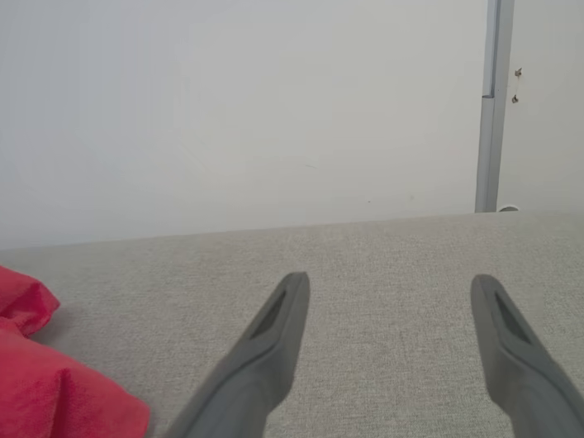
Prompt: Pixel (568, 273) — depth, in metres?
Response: 0.292 metres.

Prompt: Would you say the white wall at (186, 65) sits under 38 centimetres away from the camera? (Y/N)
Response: N.

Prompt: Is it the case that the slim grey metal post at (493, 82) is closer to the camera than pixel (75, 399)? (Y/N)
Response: N.

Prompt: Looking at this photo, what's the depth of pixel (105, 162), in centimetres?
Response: 60.5 centimetres.

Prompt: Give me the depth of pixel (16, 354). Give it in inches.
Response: 8.6 inches.

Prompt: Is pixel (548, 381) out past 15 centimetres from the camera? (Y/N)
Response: N.

